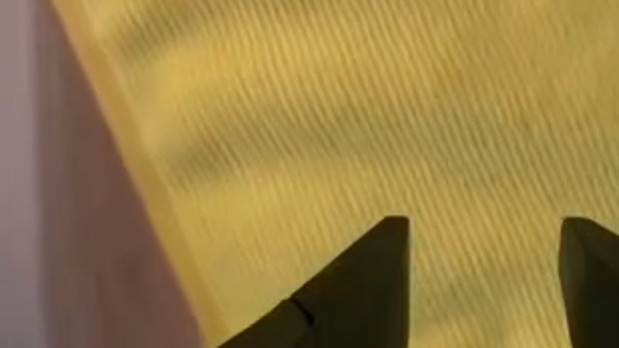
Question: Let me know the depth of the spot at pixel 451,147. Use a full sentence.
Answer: The distance from the camera to the spot at pixel 451,147 is 144 mm.

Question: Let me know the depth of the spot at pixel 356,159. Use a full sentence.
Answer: The distance from the camera to the spot at pixel 356,159 is 150 mm.

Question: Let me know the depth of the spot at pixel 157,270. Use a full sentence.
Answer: The distance from the camera to the spot at pixel 157,270 is 163 mm.

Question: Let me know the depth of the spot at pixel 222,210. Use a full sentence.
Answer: The distance from the camera to the spot at pixel 222,210 is 158 mm.

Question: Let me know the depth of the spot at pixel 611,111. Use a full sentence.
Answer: The distance from the camera to the spot at pixel 611,111 is 136 mm.

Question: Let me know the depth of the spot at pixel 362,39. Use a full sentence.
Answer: The distance from the camera to the spot at pixel 362,39 is 147 mm.

